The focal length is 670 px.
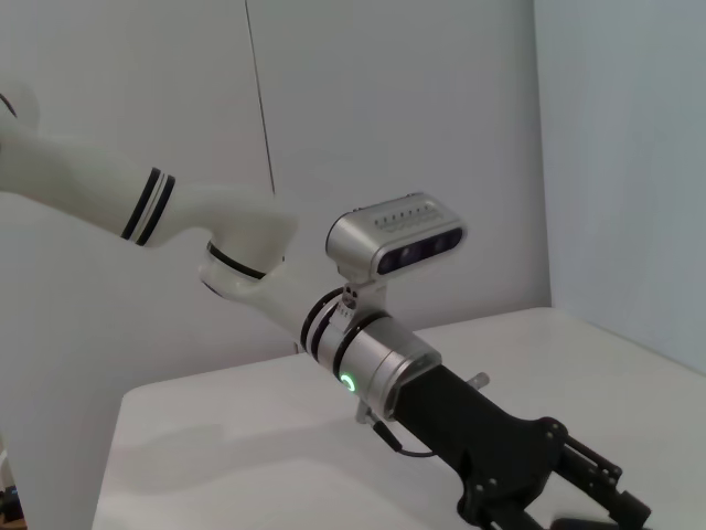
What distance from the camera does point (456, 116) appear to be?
0.822 m

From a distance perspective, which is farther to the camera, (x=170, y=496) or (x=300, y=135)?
(x=300, y=135)

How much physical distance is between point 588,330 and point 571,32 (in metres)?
0.343

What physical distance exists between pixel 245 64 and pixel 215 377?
1.175 feet

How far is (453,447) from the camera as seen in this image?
39.4cm

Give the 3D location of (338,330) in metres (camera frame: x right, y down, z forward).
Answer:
(-0.015, 0.043, 0.450)

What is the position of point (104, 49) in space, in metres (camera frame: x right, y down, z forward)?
(-0.269, -0.228, 0.708)

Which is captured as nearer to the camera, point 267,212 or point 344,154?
point 267,212

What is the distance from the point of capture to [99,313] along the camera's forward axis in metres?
0.773

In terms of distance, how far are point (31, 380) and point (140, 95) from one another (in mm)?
348

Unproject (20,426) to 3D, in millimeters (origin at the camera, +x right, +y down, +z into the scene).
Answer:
(-394, 186, 782)

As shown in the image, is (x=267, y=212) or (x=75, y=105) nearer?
(x=267, y=212)

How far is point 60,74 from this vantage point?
0.704 metres

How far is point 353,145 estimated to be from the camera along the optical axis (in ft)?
2.616

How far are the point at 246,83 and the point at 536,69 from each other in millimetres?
356

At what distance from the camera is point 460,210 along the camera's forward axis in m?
0.854

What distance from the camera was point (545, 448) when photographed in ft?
1.268

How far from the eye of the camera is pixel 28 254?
2.428 ft

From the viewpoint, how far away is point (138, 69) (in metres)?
0.720

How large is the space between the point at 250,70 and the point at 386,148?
7.17 inches

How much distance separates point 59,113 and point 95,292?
199 millimetres
